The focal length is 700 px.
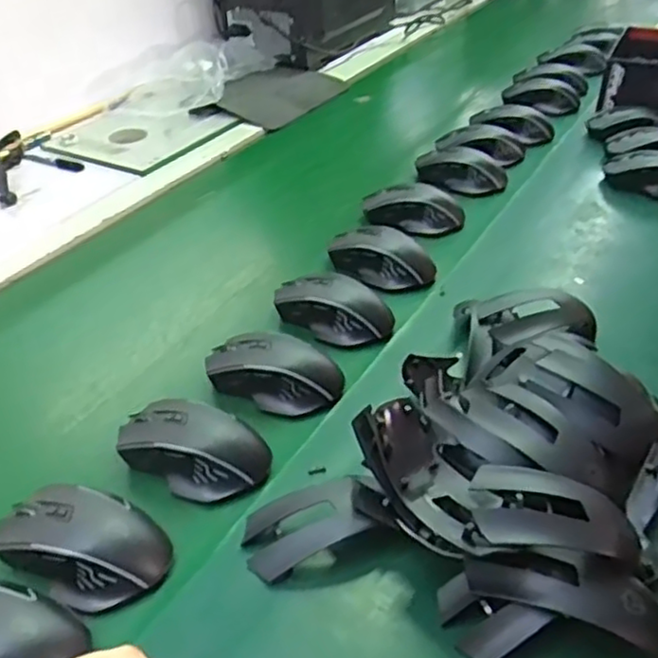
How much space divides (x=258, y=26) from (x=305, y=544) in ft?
3.409

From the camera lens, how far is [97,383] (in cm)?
63.1

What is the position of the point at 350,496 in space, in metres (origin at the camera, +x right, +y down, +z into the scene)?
(0.014, 0.110, 0.458)

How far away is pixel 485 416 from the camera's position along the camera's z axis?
0.486 meters

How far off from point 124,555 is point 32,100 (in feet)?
2.774

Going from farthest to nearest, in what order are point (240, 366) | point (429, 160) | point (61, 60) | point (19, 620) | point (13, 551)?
point (61, 60) > point (429, 160) > point (240, 366) > point (13, 551) > point (19, 620)

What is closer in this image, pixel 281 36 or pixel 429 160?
pixel 429 160

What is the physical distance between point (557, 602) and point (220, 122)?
0.884m

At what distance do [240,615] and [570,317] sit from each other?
0.382 metres

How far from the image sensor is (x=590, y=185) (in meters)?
0.878

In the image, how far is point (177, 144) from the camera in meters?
1.031

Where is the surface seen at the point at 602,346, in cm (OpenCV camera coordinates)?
(24.8, 1.5, 63.6)

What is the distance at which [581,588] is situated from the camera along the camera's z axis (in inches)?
15.62

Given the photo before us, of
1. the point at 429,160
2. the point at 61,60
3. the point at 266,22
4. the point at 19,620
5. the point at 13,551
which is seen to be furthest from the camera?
the point at 266,22

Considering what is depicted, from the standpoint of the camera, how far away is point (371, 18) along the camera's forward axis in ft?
4.412

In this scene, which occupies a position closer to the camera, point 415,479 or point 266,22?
point 415,479

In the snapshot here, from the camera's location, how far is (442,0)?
1.601 metres

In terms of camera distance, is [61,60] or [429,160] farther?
[61,60]

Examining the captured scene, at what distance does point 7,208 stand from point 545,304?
0.671 m

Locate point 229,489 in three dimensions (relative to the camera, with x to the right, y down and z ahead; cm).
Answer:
(-7.2, 11.6, 50.8)

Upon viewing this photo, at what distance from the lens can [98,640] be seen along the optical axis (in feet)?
1.409

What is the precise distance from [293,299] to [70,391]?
0.726ft

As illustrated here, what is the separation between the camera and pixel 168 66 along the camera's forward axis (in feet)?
4.073
